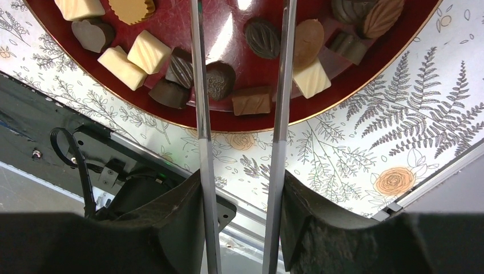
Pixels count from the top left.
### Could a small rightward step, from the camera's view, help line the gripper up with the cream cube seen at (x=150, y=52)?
no

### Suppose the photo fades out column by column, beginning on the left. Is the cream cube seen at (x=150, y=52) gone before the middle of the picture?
yes

